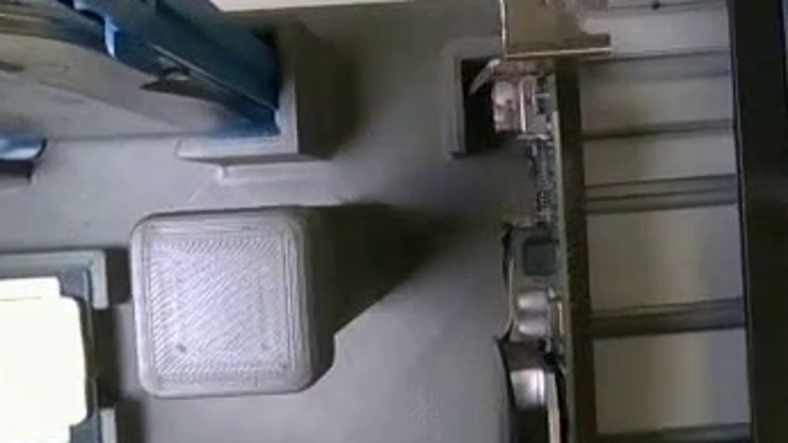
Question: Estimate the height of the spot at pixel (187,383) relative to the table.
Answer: 5.6 inches

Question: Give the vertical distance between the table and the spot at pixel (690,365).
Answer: 0.0 inches

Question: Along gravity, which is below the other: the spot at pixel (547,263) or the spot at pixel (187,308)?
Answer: the spot at pixel (547,263)

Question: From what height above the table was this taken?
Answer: 11.1 inches

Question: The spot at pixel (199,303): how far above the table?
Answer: 5.6 inches

